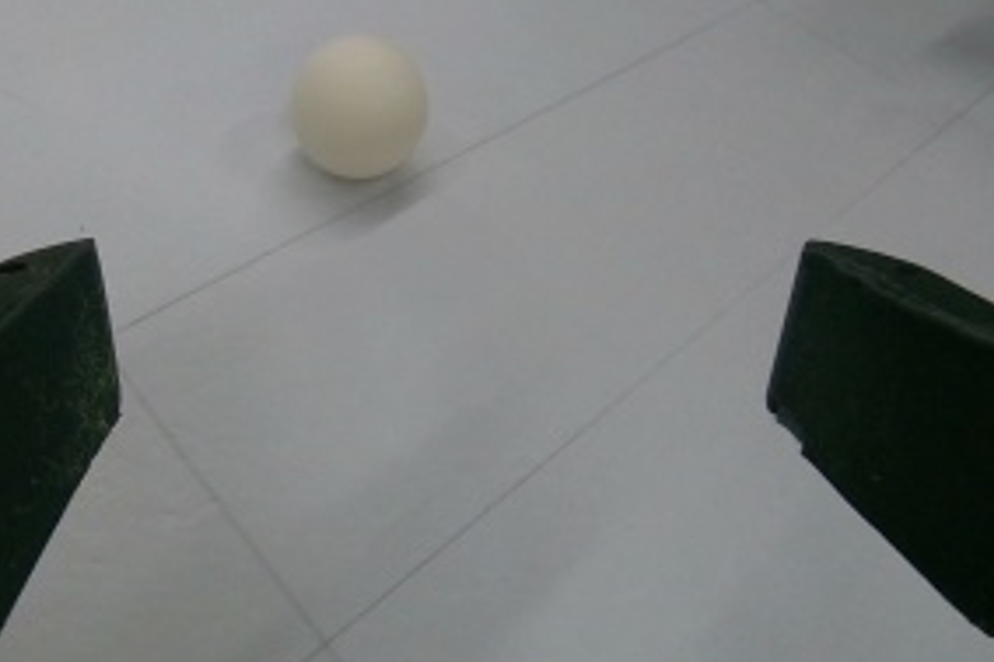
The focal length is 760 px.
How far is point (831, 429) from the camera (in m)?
0.087
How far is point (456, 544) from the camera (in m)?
0.166
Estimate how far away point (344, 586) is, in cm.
15.8
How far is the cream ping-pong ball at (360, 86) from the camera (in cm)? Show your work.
True size: about 3.8 cm
Endpoints: (360, 36), (360, 176)
Size in the image = 176 - 36 = 140 px
Distance = focal length * true size / size in the image = 760 * 3.8 / 140 = 20.6 cm
